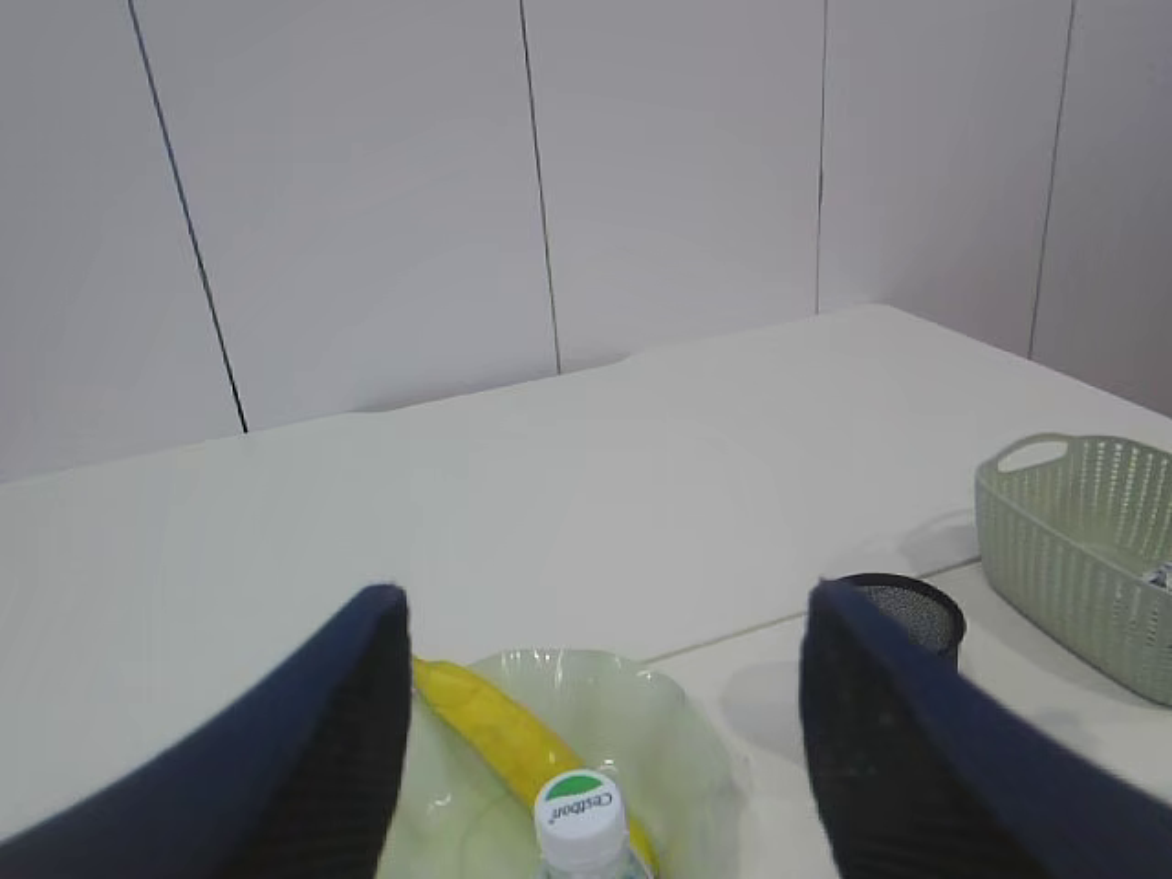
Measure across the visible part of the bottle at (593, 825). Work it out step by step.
Real size ≈ 3.1 cm
Opposite edges: (537, 830), (624, 823)
Apparent size = √((624 − 537)² + (830 − 823)²) = 87 px
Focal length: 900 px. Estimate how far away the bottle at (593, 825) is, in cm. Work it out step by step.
Depth = focal length × real size ÷ apparent size = 900 × 3.1 ÷ 87 = 32.1 cm
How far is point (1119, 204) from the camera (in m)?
1.389
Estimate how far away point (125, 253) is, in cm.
96.3
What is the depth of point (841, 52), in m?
1.139
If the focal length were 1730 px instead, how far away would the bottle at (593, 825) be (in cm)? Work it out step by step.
Depth = focal length × real size ÷ apparent size = 1730 × 3.1 ÷ 87 = 61.6 cm
